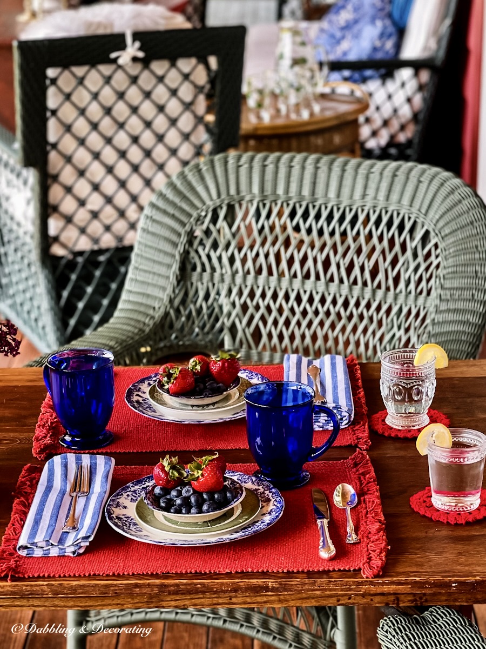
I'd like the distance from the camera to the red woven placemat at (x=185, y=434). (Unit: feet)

Roughly 6.6 feet.

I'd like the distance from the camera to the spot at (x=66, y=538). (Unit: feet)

Roughly 5.6 feet.

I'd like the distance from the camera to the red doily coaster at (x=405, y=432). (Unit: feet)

Roughly 6.5 feet.

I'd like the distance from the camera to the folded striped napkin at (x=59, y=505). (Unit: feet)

Roughly 5.9 feet.

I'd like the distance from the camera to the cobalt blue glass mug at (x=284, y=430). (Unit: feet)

Roughly 6.0 feet.

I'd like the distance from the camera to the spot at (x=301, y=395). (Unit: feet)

Roughly 6.2 feet.

